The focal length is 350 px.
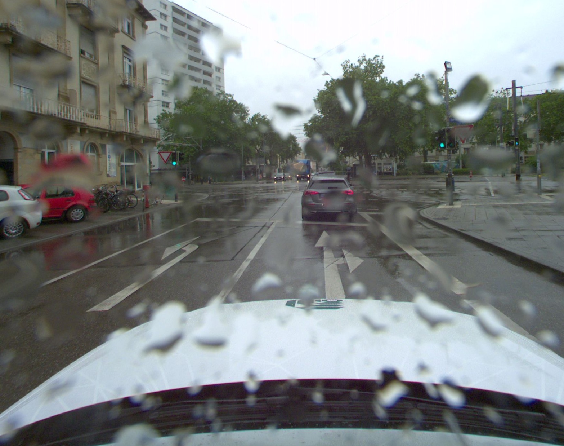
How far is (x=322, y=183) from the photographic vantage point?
10515 millimetres

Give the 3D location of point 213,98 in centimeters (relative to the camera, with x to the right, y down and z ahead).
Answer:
(-1531, -2771, 7686)

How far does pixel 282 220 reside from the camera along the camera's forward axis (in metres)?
11.1

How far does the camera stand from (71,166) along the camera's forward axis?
2139cm

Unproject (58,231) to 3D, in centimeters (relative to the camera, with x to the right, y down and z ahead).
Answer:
(-714, 17, 1203)

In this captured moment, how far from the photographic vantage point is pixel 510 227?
7.79 metres

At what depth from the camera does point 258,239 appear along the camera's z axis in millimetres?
8220

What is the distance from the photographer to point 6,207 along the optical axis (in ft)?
33.7

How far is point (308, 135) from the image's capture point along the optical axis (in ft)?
193

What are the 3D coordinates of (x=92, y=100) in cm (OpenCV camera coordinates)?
(-1250, -806, 2321)

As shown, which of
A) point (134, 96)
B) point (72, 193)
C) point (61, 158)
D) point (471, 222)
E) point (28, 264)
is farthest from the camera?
point (134, 96)

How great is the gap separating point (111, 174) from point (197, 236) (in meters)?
19.2

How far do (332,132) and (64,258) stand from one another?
4599 cm

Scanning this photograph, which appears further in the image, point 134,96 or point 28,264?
point 134,96

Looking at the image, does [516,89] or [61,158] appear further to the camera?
[516,89]

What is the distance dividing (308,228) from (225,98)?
74.0 m

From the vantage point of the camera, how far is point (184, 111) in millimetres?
74516

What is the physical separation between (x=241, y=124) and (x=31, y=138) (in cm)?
5870

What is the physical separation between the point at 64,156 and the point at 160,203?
19.3ft

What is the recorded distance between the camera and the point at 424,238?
765cm

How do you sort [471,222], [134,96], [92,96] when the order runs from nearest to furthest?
[471,222] → [92,96] → [134,96]

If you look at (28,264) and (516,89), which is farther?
(516,89)

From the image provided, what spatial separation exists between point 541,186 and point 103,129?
2627 cm
